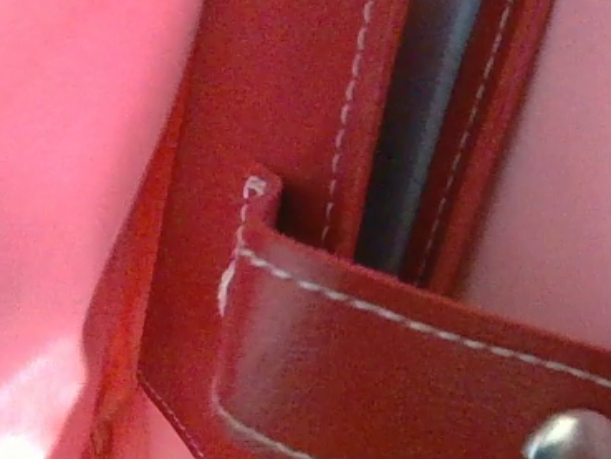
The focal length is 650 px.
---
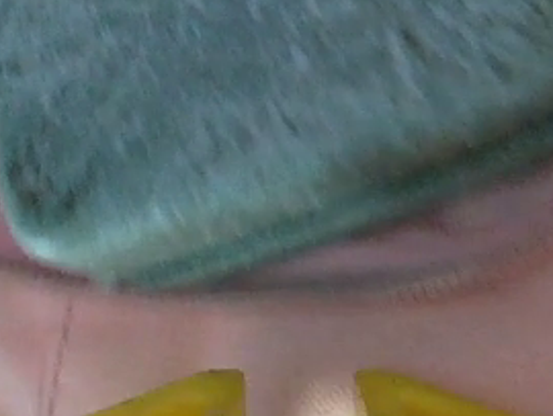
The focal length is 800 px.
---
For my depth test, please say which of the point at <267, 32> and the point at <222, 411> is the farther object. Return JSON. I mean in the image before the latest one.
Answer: {"value": "point at <267, 32>"}
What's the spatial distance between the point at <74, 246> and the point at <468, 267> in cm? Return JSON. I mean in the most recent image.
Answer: {"value_cm": 4.8}
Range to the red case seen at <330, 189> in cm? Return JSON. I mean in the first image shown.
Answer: {"value_cm": 7.7}
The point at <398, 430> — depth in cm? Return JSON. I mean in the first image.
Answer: {"value_cm": 6.0}
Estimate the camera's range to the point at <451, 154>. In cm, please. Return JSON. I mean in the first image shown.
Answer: {"value_cm": 8.0}
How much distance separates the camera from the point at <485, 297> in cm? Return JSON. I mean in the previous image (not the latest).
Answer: {"value_cm": 8.2}
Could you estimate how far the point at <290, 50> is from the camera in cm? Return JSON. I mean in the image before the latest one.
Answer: {"value_cm": 8.7}
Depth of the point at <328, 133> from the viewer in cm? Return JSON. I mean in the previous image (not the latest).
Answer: {"value_cm": 7.8}
